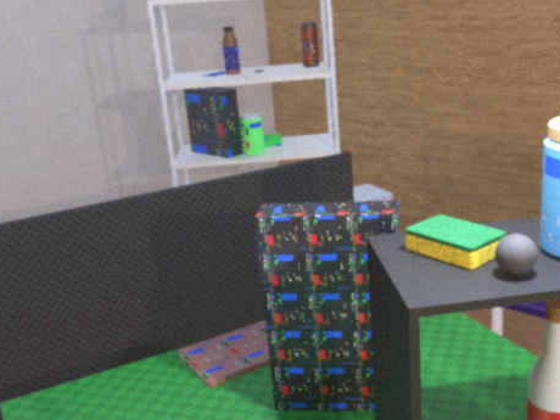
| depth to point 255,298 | 1521mm. |
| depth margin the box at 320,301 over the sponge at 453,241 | 243mm. |
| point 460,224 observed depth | 779mm. |
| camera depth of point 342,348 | 996mm. |
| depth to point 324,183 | 1524mm. |
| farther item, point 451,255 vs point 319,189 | Point 319,189. |
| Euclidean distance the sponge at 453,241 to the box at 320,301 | 285mm. |
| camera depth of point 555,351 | 768mm. |
